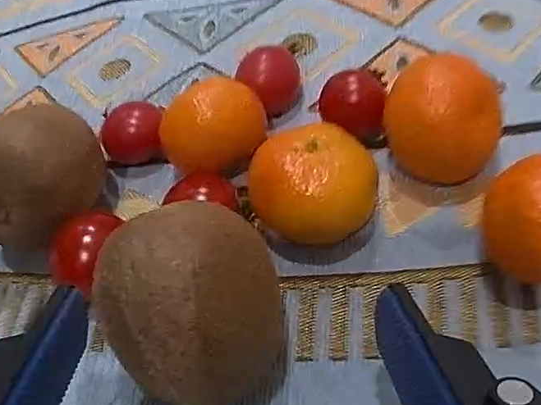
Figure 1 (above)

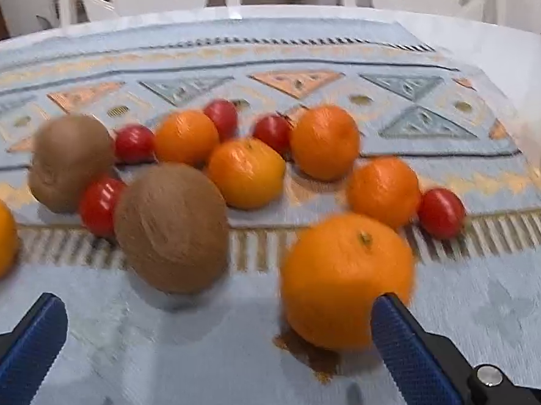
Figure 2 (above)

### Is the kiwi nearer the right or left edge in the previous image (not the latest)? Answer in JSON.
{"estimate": "left"}

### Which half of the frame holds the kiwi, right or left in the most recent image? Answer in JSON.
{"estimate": "left"}

